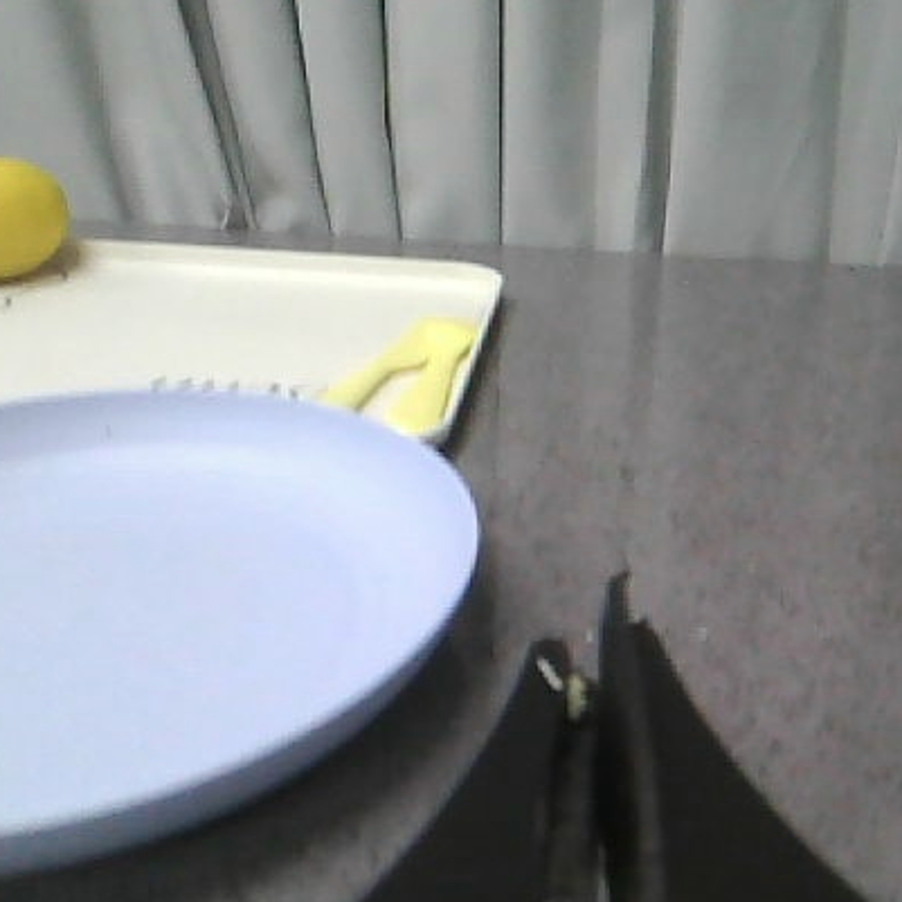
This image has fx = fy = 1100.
how far do the fingers have to go forward to get to the plate at x=138, y=601 20.1cm
Left/right offset of the plate at x=138, y=601 with respect to the end effector? Left by 13.8cm
